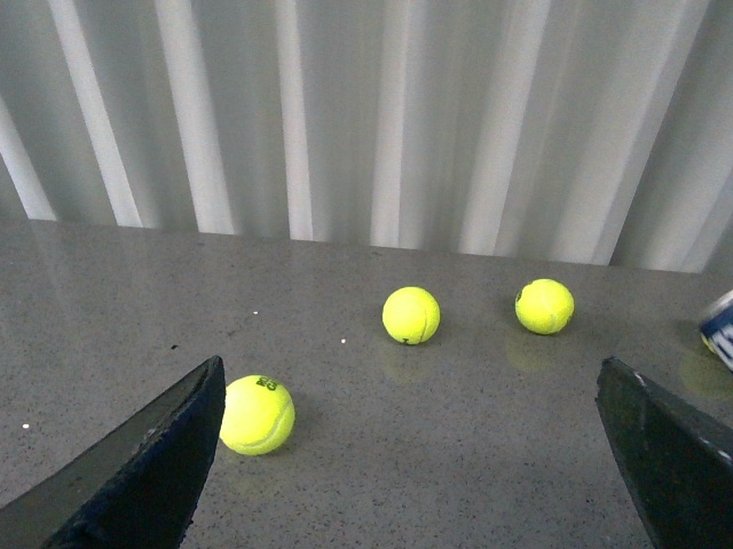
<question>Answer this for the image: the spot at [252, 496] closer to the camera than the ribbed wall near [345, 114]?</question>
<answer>Yes.</answer>
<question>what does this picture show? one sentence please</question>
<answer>three yellow tennis balls sit on a dark grey speckled surface in front of a pale grey curtain-like backdrop, with two dark gripper fingers in the foreground and a partly visible blue and white object at the right edge.</answer>
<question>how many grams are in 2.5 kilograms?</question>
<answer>2500 grams</answer>
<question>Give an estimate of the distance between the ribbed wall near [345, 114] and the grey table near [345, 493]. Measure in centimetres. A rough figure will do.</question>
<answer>51</answer>
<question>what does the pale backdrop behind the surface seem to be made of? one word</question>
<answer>fabric</answer>
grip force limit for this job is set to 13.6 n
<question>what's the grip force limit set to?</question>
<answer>13.6 n</answer>
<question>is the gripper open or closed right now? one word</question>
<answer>open</answer>
